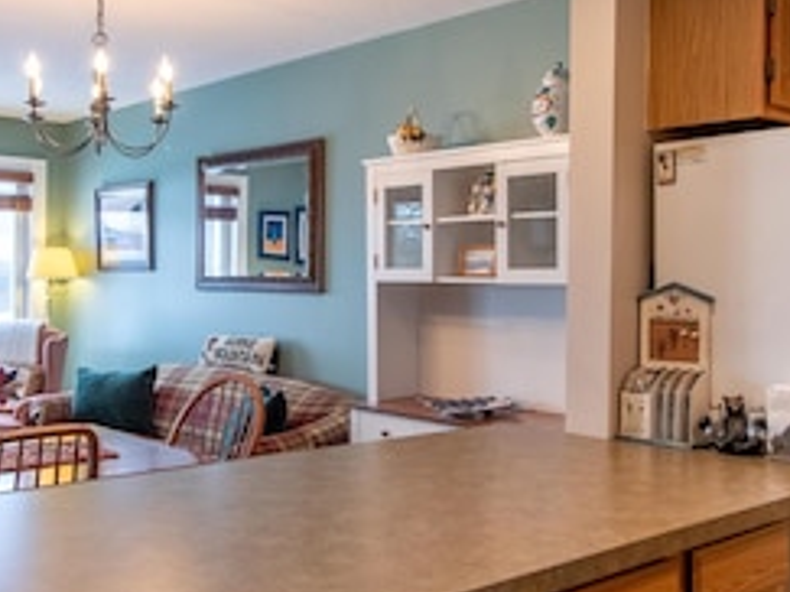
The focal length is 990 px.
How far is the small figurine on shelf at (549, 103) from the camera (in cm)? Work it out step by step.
Edge pixels: (554, 62), (552, 135)
Actual size ≈ 26.7 cm
Apparent size = √((554 − 552)² + (135 − 62)²) = 73 px
Depth = focal length × actual size / apparent size = 990 × 26.7 / 73 = 362.1 cm
